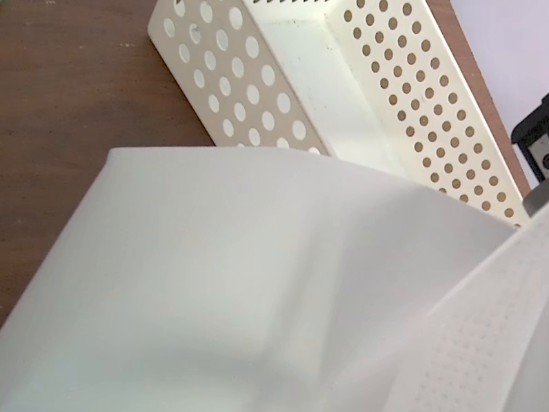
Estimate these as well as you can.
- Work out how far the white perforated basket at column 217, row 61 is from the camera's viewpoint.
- roughly 0.299 m
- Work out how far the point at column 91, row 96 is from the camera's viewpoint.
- roughly 0.296 m
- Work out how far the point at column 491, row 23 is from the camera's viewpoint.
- roughly 0.717 m
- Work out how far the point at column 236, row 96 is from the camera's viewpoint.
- roughly 0.297 m
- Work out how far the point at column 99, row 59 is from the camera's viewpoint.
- roughly 0.311 m
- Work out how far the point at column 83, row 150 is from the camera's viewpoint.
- roughly 0.278 m
